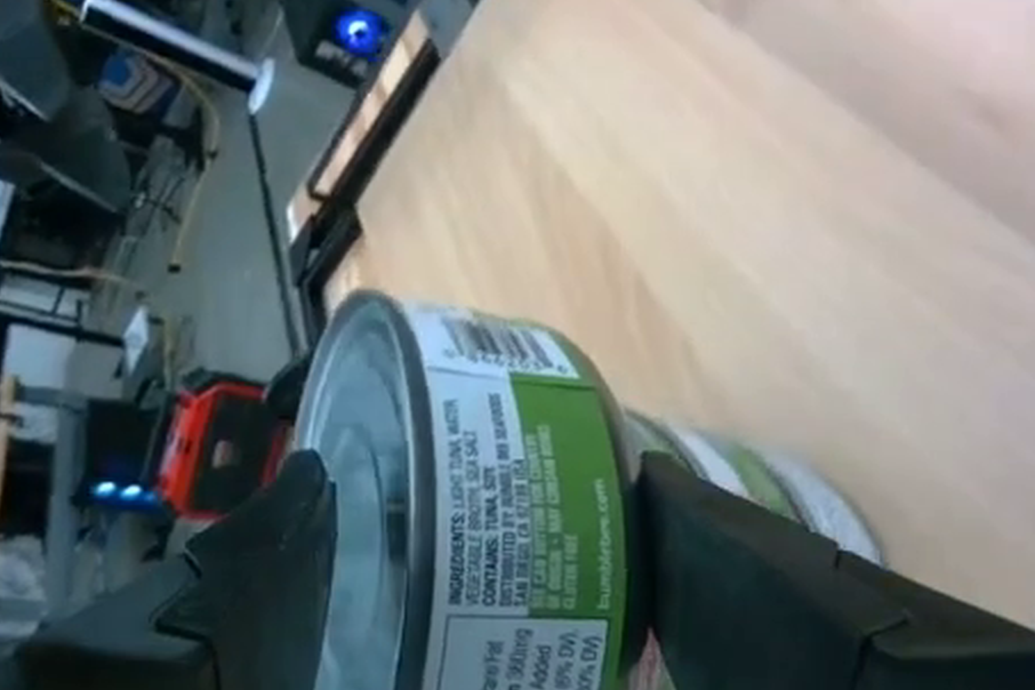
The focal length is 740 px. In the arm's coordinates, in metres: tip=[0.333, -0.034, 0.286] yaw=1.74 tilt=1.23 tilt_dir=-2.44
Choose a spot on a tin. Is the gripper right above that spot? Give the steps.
Tin: at (451, 544)
Where the gripper would land: (480, 495)
Gap right in the image: about 0.010 m, after correcting for the viewing angle (in raw pixels, the point is left of the landing spot)
Gap up in the image: about -0.013 m
Image right, in the arm's axes = (cos(yaw), sin(yaw)) = (cos(1.74), sin(1.74)) = (-0.168, 0.986)
Image up, in the arm's axes = (-sin(yaw), cos(yaw)) = (-0.986, -0.168)
Move = gap right * image right + gap up * image up = 0.010 * (-0.168, 0.986) + (-0.013) * (-0.986, -0.168) = (0.011, 0.012) m
Target = tip + move = (0.333, -0.034) + (0.011, 0.012) = (0.344, -0.022) m
Distance to move = sqrt(0.011^2 + 0.012^2) = 0.016 m
Lined up (within 0.02 m)? 0.016 < 0.02, so yes
